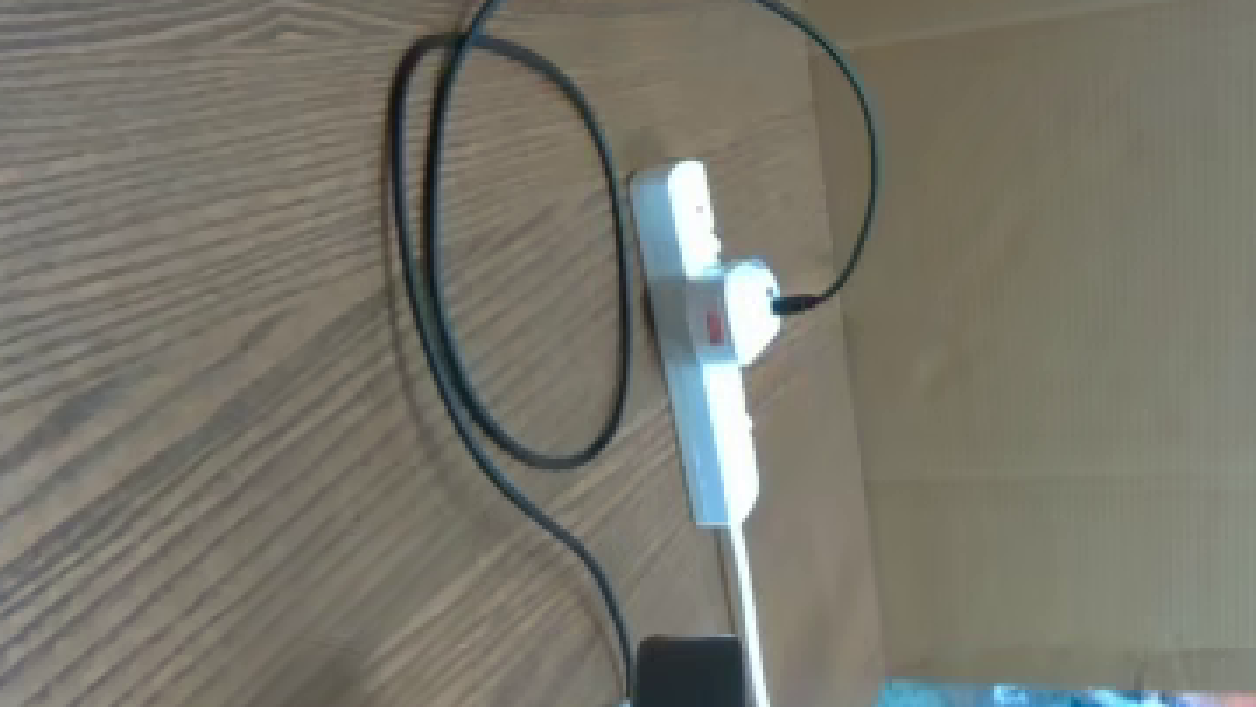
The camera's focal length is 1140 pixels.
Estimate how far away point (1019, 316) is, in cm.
95.2
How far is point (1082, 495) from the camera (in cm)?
99.0
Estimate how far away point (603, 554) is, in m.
0.558
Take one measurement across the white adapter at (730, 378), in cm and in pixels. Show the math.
True size ≈ 20.0 cm
Edge pixels: (687, 161), (755, 497)
Size in the image = √((755 − 687)² + (497 − 161)²) = 343 px
